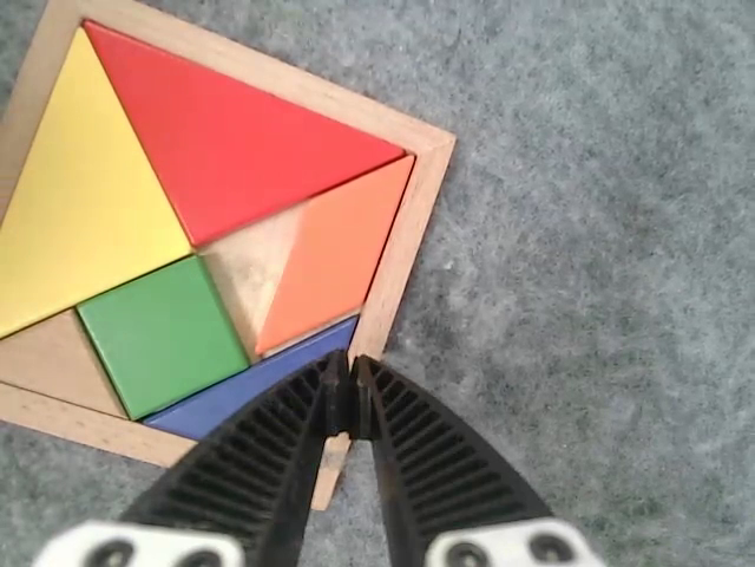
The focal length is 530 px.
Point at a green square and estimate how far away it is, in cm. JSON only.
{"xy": [161, 330], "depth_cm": 15.0}
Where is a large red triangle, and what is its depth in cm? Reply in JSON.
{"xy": [237, 154], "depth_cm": 15.3}
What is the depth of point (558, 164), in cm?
17.9
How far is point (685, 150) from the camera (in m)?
0.187
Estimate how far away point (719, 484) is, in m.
0.187
